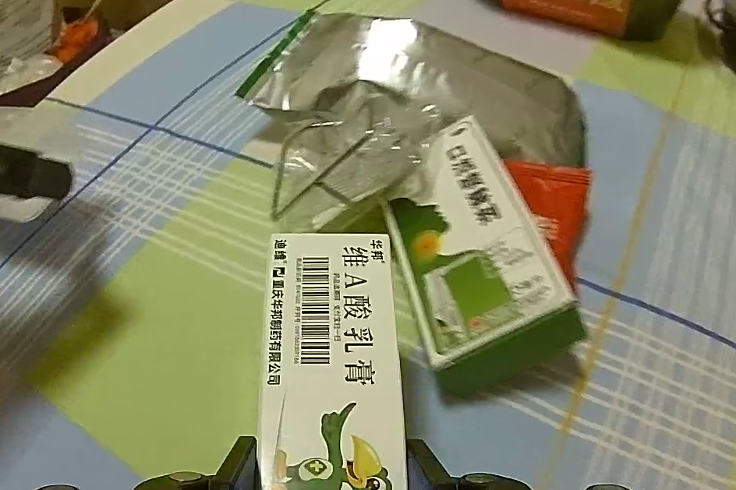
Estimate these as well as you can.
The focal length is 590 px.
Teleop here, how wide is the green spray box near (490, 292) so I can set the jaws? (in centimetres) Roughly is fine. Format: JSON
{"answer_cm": 5}
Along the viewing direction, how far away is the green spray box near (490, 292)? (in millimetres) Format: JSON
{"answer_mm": 202}
